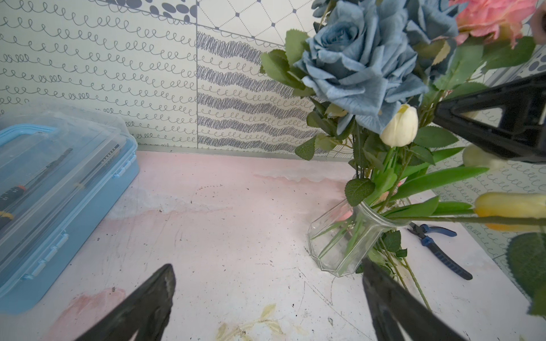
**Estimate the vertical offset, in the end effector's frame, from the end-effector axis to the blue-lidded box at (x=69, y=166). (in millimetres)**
44 millimetres down

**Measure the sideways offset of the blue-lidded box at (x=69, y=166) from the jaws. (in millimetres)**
305 millimetres left

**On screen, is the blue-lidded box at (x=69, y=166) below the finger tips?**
No

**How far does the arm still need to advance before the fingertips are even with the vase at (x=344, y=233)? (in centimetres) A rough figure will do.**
~18 centimetres

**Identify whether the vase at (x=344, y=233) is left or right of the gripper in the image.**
Right

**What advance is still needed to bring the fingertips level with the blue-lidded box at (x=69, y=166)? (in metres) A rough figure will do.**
~0.20 metres

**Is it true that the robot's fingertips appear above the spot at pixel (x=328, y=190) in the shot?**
No

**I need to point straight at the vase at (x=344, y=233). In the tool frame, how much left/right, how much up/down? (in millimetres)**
128 millimetres right, 156 millimetres down

